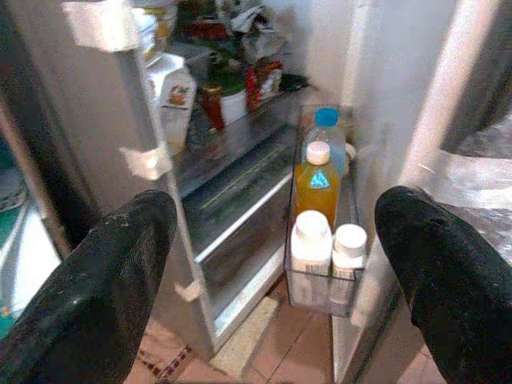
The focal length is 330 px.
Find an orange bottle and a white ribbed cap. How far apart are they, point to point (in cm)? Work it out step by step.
Orange bottle: at (317, 179), depth: about 42.8 cm
White ribbed cap: at (318, 151), depth: about 42.2 cm
Difference across the image: about 3.6 cm
Depth difference = 42.8 - 42.2 = 0.6 cm
Total distance = sqrt(difference across the image^2 + depth difference^2) = sqrt(3.6^2 + 0.6^2) = 3.6 cm
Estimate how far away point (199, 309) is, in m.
0.624
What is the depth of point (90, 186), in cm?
53.5
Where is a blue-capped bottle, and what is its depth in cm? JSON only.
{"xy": [326, 131], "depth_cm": 46.6}
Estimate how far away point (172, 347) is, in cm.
80.6
